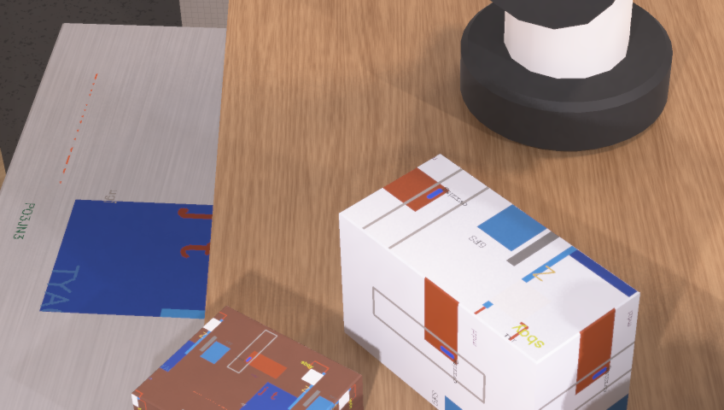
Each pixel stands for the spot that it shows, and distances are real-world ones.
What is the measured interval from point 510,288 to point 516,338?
31 mm

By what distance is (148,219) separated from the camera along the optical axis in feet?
3.060

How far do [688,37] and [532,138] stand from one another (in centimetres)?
14.7

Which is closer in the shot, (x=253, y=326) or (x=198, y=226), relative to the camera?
(x=253, y=326)

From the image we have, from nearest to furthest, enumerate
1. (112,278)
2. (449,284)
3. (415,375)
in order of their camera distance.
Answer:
(449,284) → (415,375) → (112,278)

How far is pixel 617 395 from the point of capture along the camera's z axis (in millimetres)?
803

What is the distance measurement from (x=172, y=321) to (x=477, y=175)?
0.636 ft

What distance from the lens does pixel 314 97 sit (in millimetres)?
1008

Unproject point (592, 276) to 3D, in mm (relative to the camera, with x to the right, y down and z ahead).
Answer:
(104, 32, 773)

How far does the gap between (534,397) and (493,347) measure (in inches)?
1.13

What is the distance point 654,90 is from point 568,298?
0.233 meters

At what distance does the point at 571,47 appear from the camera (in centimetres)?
94.4

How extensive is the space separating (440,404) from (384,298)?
5.8cm

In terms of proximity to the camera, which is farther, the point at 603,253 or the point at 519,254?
the point at 603,253

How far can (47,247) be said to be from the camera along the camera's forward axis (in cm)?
91.8

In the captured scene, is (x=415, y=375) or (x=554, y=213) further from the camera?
(x=554, y=213)

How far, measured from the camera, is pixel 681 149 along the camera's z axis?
3.163 ft

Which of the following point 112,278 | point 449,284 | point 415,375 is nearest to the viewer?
point 449,284

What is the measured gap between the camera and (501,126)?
967mm

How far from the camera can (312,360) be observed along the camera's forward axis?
81.3 centimetres

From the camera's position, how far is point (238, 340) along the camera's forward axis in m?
0.824

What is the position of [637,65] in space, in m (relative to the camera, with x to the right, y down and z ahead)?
(0.155, -0.078, 0.966)

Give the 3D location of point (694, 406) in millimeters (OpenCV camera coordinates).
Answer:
(159, 96, 822)
